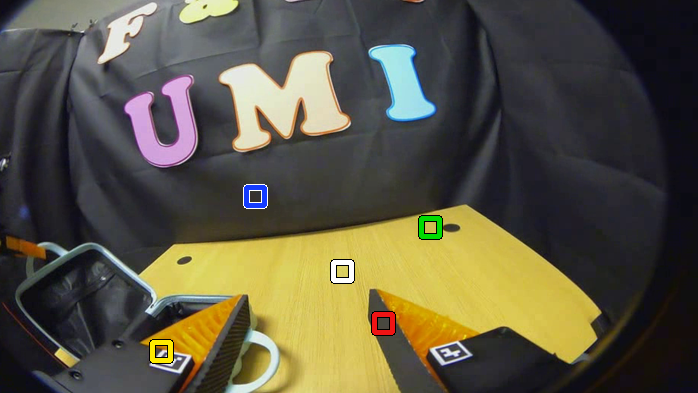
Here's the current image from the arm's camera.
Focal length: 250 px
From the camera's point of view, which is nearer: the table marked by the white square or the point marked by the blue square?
The table marked by the white square is closer.
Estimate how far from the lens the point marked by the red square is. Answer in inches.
Looks like 5.0 in.
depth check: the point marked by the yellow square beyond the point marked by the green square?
no
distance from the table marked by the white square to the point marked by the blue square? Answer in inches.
~15.1 in
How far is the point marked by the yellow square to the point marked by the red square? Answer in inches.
~4.8 in
